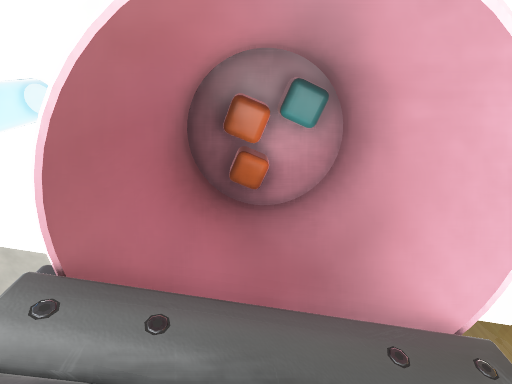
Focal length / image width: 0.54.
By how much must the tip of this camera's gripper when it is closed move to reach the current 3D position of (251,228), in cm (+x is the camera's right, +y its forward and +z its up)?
(-0.2, 1.1, -1.0)

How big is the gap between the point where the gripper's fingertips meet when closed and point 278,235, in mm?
20

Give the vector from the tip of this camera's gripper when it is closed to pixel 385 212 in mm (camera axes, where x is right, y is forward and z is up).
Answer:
(55, -34, 2)

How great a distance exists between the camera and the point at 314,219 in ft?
0.524

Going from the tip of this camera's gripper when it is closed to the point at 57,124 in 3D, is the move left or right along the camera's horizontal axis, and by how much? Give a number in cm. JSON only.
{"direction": "left", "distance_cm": 3.8}

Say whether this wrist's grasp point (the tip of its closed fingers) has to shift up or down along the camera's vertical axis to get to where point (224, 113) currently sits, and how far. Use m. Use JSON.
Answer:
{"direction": "up", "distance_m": 0.058}

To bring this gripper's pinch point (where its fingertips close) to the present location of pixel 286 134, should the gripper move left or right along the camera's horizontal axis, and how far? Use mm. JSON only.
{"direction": "right", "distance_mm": 20}

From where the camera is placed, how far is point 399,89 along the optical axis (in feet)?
0.318

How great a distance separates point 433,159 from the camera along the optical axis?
0.093 meters

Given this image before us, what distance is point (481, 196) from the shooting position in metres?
0.076

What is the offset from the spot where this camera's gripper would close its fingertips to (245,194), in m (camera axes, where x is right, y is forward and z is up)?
(-0.006, 0.037, 0.009)

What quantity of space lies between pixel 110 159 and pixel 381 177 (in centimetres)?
10.9

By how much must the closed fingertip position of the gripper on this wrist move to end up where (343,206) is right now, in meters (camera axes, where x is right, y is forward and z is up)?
(0.047, -0.004, 0.003)

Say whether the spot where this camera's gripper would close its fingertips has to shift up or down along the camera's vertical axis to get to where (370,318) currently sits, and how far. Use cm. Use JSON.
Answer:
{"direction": "down", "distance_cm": 3.2}

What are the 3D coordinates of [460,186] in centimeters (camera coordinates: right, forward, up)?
(6.0, 8.3, 0.2)

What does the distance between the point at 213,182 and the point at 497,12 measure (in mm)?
156

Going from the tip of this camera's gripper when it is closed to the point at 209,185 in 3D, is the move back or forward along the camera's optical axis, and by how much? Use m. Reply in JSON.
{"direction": "forward", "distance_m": 0.030}

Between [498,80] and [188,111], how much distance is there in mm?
144

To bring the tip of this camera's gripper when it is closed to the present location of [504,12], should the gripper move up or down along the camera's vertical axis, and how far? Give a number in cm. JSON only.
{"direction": "up", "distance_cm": 4.0}

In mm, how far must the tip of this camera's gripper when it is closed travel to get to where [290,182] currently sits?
45
